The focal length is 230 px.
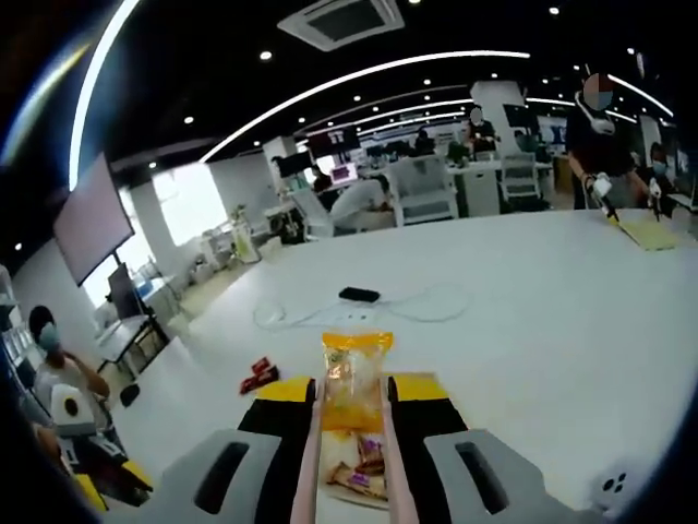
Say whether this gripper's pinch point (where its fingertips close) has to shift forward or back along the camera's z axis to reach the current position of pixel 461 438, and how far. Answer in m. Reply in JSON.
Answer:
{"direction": "back", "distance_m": 0.077}

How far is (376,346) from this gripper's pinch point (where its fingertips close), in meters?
0.01

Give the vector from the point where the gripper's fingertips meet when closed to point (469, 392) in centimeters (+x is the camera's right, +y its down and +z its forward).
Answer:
(15.7, 12.0, 14.2)

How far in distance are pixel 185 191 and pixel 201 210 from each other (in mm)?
609

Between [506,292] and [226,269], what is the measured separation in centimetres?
489.8

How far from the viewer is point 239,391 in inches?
15.22

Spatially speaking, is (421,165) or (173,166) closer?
(421,165)

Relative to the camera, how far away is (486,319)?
0.38 meters

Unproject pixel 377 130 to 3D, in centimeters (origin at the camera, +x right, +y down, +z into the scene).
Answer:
(67.7, -377.2, 538.9)

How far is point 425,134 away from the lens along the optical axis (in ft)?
14.05

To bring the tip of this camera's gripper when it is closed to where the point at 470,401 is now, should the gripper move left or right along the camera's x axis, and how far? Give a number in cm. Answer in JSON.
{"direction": "right", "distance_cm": 15.3}

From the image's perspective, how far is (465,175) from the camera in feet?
7.21

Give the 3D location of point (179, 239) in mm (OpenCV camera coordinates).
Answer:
(-3728, -668, 3931)

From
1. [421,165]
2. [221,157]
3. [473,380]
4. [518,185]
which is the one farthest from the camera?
[221,157]

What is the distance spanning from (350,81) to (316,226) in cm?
366.3

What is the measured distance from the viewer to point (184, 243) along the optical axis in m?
4.04

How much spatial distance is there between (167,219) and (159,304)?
317.0cm

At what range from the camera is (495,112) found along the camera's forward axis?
119.03 inches

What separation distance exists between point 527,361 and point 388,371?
0.764 feet

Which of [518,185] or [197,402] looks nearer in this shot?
[197,402]

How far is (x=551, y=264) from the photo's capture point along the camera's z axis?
43.3 centimetres

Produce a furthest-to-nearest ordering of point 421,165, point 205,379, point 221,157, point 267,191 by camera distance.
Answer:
point 267,191 → point 221,157 → point 421,165 → point 205,379

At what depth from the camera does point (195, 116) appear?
8.390 ft

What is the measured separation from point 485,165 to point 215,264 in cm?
504.7

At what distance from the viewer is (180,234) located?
12.965 feet

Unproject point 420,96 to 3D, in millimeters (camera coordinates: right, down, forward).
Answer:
(1665, -4282, 4331)

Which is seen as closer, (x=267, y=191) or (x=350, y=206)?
(x=350, y=206)
